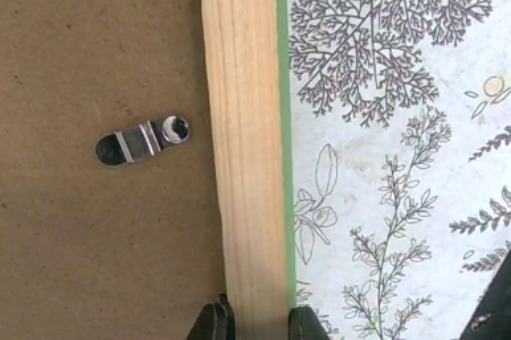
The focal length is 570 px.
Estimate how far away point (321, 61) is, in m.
0.202
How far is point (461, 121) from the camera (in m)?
0.212
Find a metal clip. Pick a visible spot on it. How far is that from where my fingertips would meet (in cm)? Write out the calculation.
Where the fingertips would meet: at (265, 312), depth ≈ 14.9 cm
Metal clip: at (133, 144), depth ≈ 18.7 cm
Forward = object depth - fingertip depth = 18.7 - 14.9 = 3.8 cm
Right of the fingertips ≈ -4.4 cm
Down from the fingertips ≈ -5.0 cm
Total distance = √(forward² + right² + down²) = √(3.8² + (-4.4)² + (-5.0)²) = 7.7 cm
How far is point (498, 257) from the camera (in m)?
0.236
